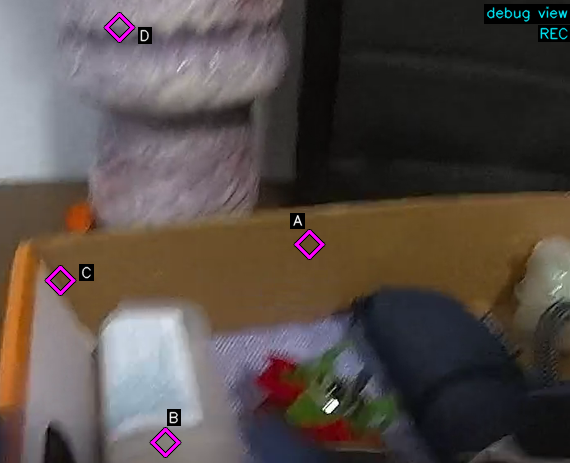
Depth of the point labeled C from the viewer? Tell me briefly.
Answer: It's roughly 25.3 centimetres from the lens.
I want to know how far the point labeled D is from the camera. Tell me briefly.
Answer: Around 27.8 centimetres.
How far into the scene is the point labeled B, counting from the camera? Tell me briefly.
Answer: The camera is 17.4 centimetres from the point labeled B.
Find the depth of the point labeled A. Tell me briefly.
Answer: Looks like 28.4 centimetres.
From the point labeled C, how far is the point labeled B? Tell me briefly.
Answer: The distance is about 10.8 centimetres.
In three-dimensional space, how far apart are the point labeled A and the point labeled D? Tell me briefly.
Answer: I get 13.7 centimetres.
